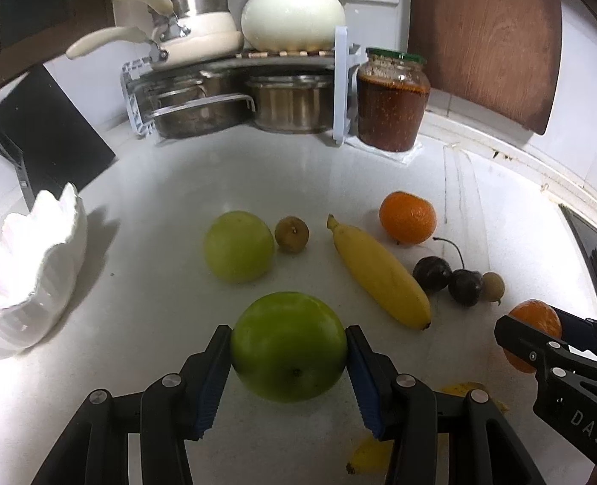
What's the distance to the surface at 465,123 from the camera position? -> ~36.9 centimeters
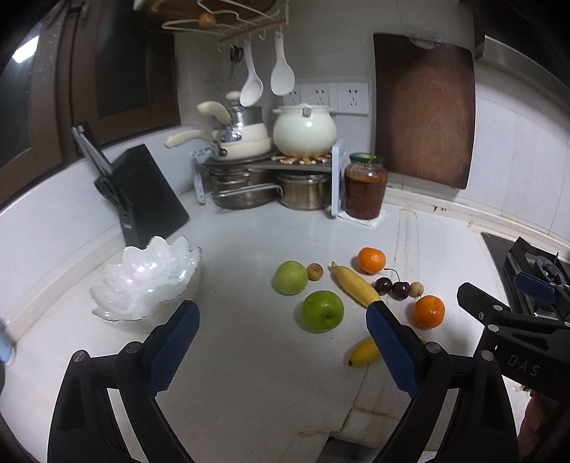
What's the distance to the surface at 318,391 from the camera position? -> ~18.0 centimeters
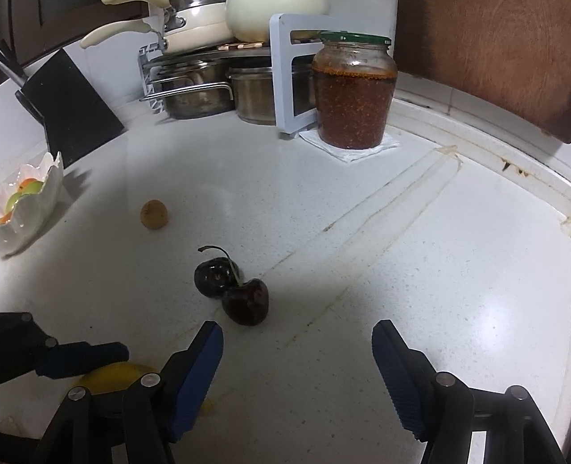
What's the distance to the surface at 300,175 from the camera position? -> ~28.4 centimeters
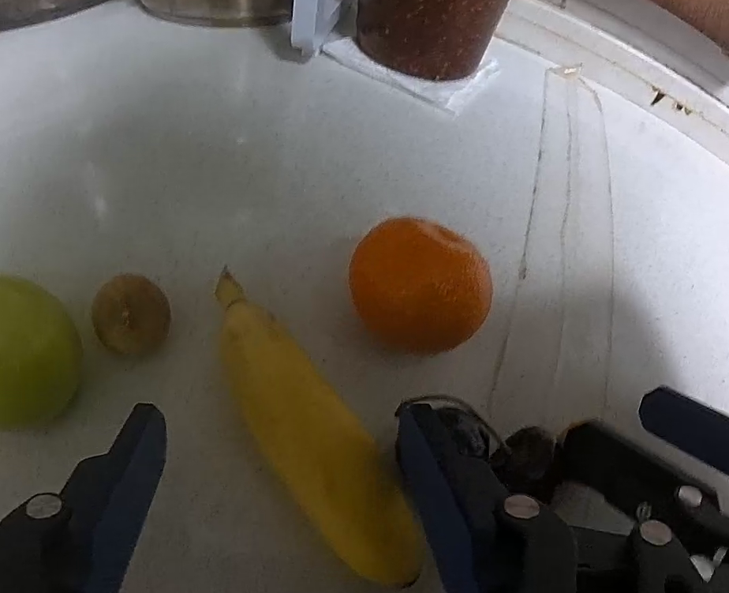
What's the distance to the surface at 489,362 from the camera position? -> ~17.4 centimeters
